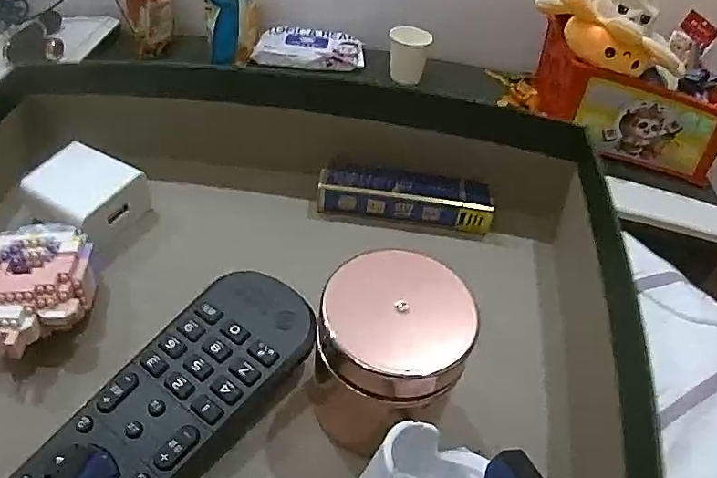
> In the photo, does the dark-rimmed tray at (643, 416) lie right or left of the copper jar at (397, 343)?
right
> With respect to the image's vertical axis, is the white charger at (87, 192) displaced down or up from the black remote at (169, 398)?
up
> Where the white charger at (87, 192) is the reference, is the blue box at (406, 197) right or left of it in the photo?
right
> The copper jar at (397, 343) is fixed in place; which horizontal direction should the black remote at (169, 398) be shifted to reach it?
right
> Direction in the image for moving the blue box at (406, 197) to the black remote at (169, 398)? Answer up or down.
down
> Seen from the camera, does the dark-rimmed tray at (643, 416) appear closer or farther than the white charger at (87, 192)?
closer
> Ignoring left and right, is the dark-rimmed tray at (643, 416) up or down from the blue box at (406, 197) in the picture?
down
